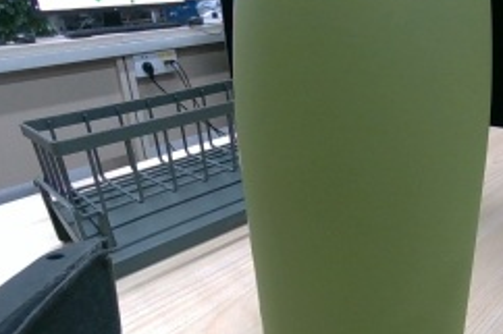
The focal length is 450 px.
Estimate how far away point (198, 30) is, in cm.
182.5
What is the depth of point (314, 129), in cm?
9.9
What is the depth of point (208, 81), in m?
1.878
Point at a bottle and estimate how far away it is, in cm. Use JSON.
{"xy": [362, 208], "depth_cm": 10.4}
